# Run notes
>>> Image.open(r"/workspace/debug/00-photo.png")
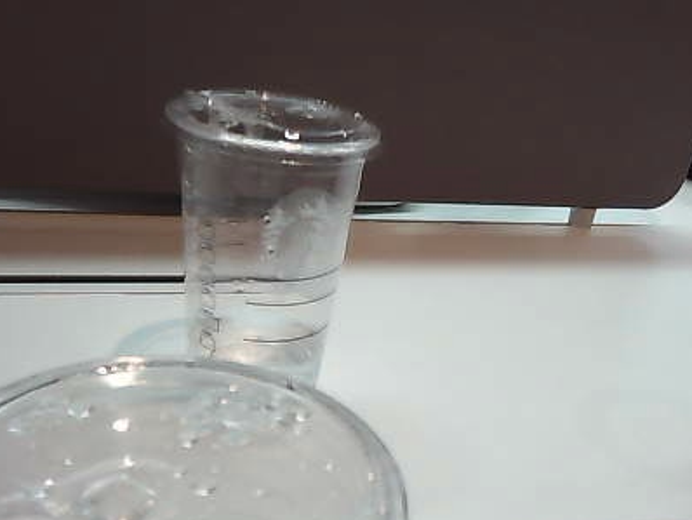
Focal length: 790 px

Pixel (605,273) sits 26.7 inches from the camera.
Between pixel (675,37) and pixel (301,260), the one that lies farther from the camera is pixel (675,37).
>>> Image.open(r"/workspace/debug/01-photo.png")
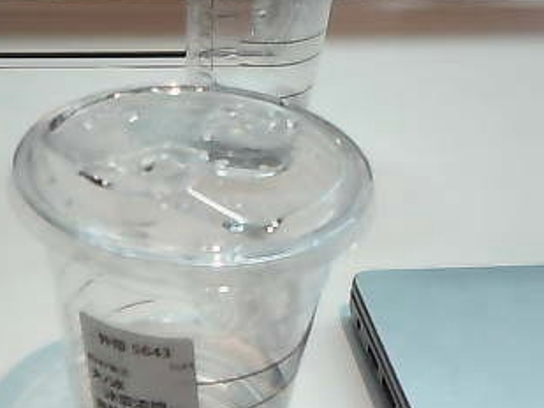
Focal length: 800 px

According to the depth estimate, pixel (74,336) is 8.2 inches from the camera.
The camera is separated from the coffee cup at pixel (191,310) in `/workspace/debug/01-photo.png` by 7.3 inches.
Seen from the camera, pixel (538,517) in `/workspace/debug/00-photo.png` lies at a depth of 13.9 inches.
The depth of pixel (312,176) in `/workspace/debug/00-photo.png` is 13.1 inches.
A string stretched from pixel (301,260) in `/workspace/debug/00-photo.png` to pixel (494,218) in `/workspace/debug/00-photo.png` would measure 18.6 inches.
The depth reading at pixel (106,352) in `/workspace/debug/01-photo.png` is 7.9 inches.
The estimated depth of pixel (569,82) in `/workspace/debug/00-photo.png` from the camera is 27.7 inches.
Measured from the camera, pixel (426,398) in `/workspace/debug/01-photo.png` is 11.6 inches away.
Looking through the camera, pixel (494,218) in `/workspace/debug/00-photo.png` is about 31.3 inches away.
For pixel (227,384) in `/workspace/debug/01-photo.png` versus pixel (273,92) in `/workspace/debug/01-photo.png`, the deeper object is pixel (273,92) in `/workspace/debug/01-photo.png`.
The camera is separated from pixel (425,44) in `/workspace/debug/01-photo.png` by 26.5 inches.
